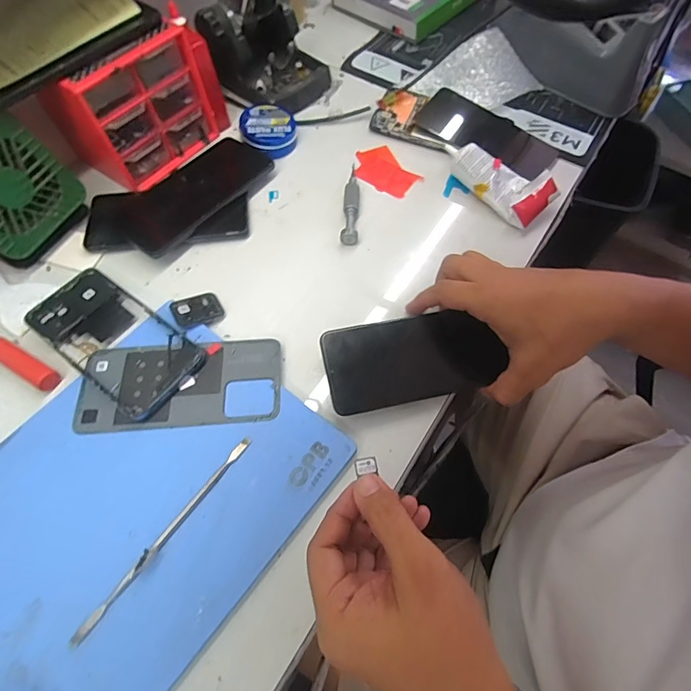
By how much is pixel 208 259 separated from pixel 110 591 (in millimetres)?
281

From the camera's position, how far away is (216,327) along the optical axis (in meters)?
0.406

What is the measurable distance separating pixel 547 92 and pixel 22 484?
0.674m

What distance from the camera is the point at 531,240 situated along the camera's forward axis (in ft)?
1.424

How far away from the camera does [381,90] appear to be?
56.3 cm

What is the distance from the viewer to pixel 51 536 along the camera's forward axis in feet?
1.092

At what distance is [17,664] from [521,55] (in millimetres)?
737

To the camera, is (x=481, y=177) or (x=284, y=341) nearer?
(x=284, y=341)

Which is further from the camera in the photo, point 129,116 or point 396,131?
point 396,131

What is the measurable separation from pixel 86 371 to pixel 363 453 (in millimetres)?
239

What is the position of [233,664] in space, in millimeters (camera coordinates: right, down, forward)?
(-70, 205, 295)

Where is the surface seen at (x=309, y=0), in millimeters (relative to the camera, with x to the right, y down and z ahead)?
(-52, -522, 653)

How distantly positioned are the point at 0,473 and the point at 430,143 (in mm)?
506

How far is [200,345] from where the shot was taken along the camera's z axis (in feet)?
1.287

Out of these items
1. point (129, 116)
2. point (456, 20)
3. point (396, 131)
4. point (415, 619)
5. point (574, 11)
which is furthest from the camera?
point (456, 20)

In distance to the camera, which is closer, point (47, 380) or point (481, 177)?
point (47, 380)

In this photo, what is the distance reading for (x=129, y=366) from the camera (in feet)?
1.263

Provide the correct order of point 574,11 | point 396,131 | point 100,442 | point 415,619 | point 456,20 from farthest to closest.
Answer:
point 456,20 → point 396,131 → point 100,442 → point 574,11 → point 415,619

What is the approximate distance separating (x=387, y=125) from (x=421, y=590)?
47.8 cm

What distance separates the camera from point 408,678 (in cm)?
22.8

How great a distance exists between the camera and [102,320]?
0.409 metres

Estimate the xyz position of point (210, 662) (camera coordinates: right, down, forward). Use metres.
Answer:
(-0.085, 0.203, 0.296)

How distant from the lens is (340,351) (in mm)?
368
